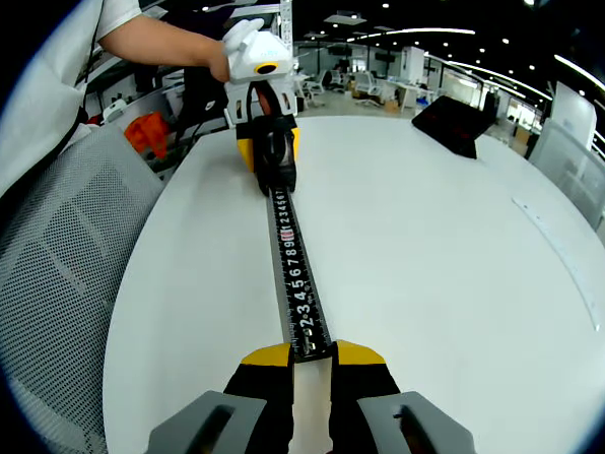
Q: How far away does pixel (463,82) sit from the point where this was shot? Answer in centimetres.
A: roughly 334.1 centimetres
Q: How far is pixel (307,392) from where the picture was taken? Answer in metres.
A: roughly 0.103 metres
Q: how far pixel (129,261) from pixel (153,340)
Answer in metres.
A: roughly 0.113 metres
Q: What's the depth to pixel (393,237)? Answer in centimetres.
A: roughly 19.7 centimetres
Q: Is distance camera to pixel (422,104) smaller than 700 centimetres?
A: yes
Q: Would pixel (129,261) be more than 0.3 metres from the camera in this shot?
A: no
